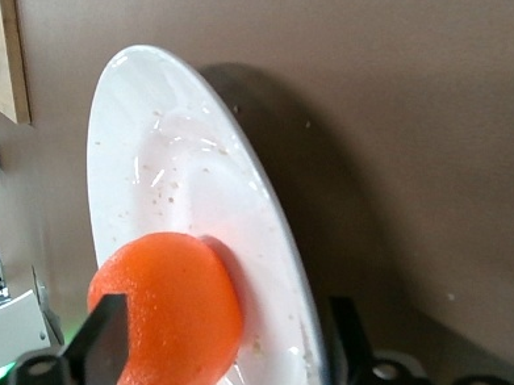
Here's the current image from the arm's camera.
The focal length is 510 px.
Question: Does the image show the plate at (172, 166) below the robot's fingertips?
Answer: No.

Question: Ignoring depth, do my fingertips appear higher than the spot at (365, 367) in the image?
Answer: Yes.

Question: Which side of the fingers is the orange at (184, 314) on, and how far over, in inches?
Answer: Around 0.8 inches left.

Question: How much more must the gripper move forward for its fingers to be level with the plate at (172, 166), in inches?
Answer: About 4.1 inches along the axis.

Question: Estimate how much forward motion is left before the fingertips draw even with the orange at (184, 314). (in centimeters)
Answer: Still 3.3 centimeters.

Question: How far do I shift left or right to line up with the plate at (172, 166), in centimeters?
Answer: Roughly 3.4 centimeters left for the plate at (172, 166).

